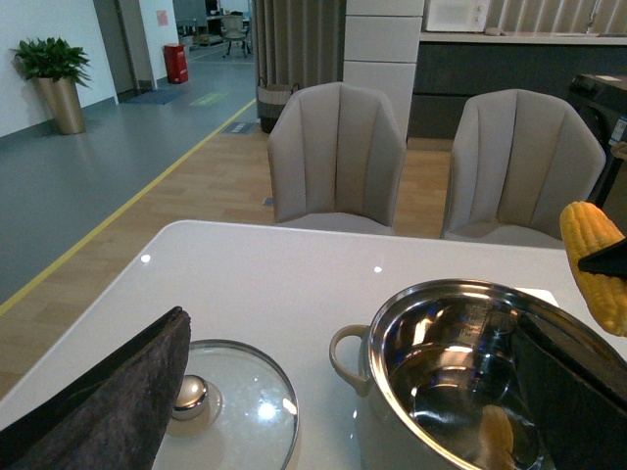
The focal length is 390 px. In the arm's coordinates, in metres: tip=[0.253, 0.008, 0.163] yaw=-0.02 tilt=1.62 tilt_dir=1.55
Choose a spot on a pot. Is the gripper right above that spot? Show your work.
Pot: pixel (393, 323)
Where the gripper would land: below the picture
Error right in the picture ~ 0.083 m
Error up in the picture ~ 0.253 m
Picture right, in the arm's axes = (cos(yaw), sin(yaw)) = (cos(-0.02), sin(-0.02)) = (1.000, -0.020)
Picture up, in the arm's axes = (-sin(yaw), cos(yaw)) = (0.020, 1.000)
Move = error right * picture right + error up * picture up = 0.083 * (1.000, -0.020) + 0.253 * (0.020, 1.000) = (0.088, 0.251) m
Target = tip + move = (0.253, 0.008) + (0.088, 0.251) = (0.341, 0.259) m
Length of the move = sqrt(0.088**2 + 0.251**2) = 0.266 m
Lined up (within 0.02 m)? 0.266 >= 0.02, so no
